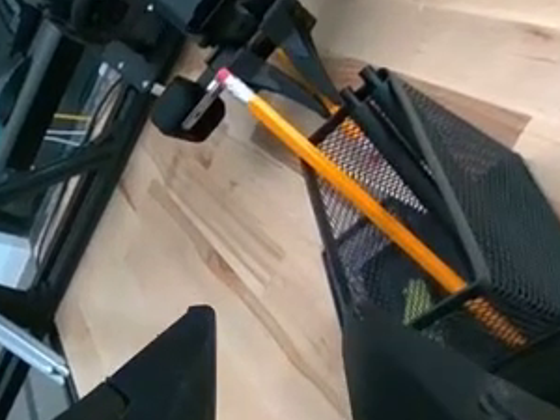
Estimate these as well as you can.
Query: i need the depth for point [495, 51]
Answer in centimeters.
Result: Maybe 33.8 cm.
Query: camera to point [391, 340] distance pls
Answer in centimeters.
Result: It's roughly 8.9 cm from the lens.
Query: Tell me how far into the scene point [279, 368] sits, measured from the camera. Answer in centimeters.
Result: Point [279, 368] sits about 38.8 cm away.
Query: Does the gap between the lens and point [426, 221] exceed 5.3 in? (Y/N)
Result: Y
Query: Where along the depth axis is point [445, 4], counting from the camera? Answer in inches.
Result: Somewhere near 14.9 in.
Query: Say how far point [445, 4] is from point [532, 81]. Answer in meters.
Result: 0.092 m
